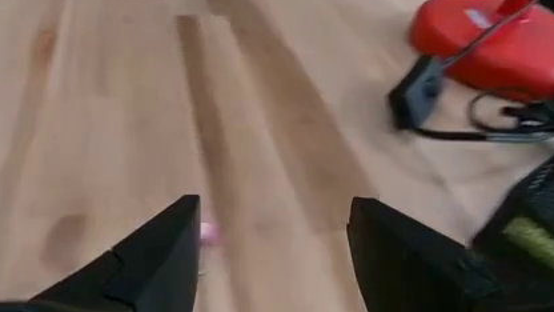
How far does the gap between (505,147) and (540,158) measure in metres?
0.020

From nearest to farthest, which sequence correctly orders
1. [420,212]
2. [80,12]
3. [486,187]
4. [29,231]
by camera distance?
[29,231] < [420,212] < [486,187] < [80,12]

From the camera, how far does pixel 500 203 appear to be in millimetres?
245

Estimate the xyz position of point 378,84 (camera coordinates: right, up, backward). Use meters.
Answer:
(0.073, 0.052, -0.318)

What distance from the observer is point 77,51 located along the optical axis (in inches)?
11.39

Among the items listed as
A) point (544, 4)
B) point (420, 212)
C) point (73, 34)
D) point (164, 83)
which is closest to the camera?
point (420, 212)

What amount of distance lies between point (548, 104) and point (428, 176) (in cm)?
11.5

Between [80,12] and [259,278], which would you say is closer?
[259,278]

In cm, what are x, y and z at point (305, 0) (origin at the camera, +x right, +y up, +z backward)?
(2.7, 14.9, -41.3)

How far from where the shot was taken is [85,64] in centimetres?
27.8

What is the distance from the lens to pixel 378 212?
9.5 centimetres

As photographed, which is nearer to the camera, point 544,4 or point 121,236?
point 121,236

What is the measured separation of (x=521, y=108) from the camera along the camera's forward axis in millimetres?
297

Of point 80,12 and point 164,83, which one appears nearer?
point 164,83

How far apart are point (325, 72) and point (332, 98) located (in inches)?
1.29

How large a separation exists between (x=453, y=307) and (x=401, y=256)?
0.049 feet

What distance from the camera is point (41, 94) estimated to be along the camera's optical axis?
0.815 ft

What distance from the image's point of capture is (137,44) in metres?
0.308

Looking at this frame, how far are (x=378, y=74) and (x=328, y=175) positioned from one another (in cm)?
12.6

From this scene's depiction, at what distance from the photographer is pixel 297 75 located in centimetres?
31.0

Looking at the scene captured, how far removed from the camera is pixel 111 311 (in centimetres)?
5.3

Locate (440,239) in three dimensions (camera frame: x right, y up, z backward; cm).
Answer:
(3.0, -1.5, -8.3)

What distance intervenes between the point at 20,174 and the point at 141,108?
0.078 m
